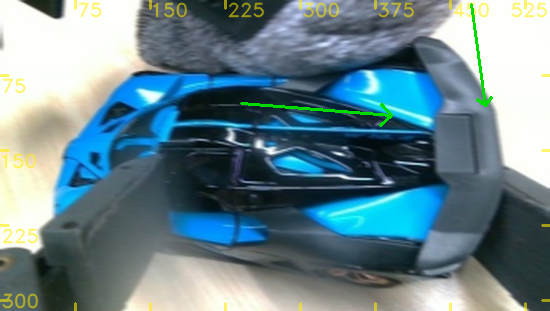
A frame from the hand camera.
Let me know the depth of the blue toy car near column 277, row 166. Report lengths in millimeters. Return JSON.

{"result_mm": 80}

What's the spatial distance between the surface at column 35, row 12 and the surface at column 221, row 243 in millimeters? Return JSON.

{"result_mm": 278}

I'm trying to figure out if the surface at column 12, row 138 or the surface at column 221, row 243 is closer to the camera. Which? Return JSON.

{"result": "surface at column 221, row 243"}

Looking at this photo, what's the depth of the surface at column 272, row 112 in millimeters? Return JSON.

{"result_mm": 87}

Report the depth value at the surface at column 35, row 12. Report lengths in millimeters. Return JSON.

{"result_mm": 254}

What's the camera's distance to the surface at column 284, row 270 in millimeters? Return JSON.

{"result_mm": 104}

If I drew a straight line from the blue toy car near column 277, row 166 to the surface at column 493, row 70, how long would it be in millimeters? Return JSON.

{"result_mm": 101}

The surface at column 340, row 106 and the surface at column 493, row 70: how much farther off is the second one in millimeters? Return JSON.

{"result_mm": 42}

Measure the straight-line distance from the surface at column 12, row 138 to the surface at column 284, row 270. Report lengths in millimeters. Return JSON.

{"result_mm": 169}

